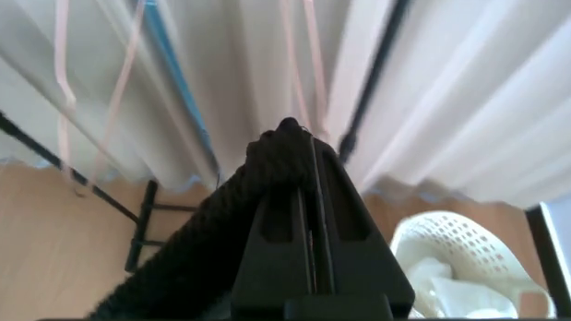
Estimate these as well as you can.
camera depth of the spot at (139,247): 128.0 cm
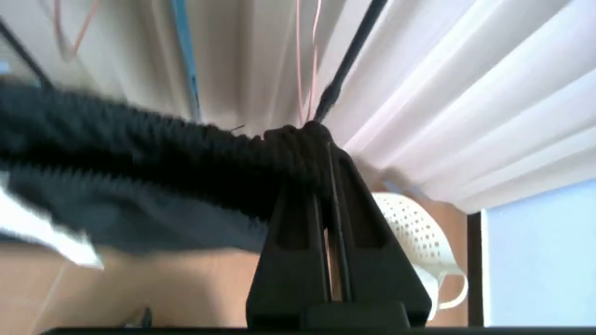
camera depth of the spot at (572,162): 99.5 cm
